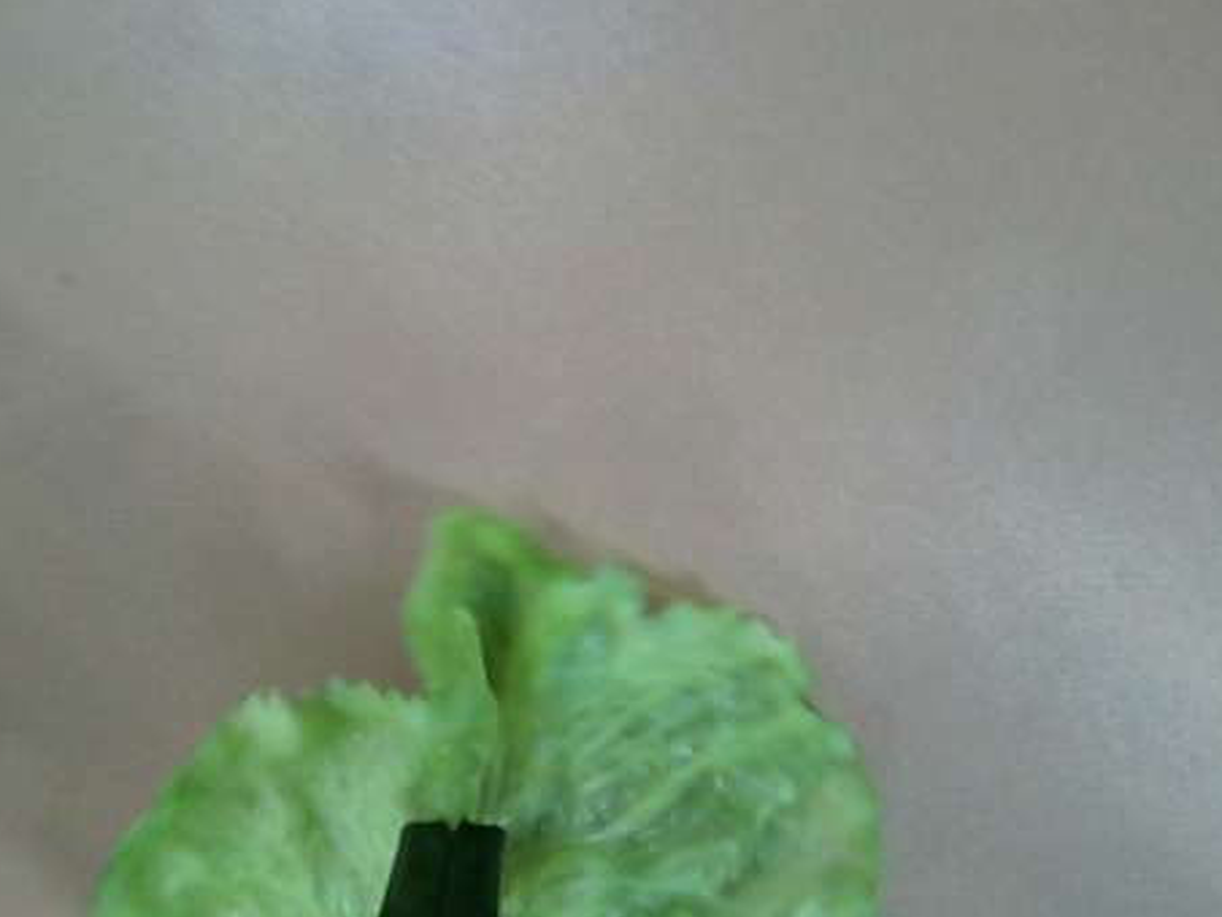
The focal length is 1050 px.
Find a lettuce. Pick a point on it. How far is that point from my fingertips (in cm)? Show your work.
Where the fingertips would meet: pixel (457, 891), depth ≈ 16.4 cm
Lettuce: pixel (690, 818), depth ≈ 16.0 cm
Ahead = object depth - fingertip depth = 16.0 - 16.4 = -0.4 cm
Right of the fingertips ≈ 3.6 cm
Down from the fingertips ≈ -1.3 cm
Distance = √(ahead² + right² + down²) = √((-0.4)² + 3.6² + (-1.3)²) = 3.8 cm
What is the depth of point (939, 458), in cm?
16.4
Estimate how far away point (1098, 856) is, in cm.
17.2
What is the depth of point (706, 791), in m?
0.161
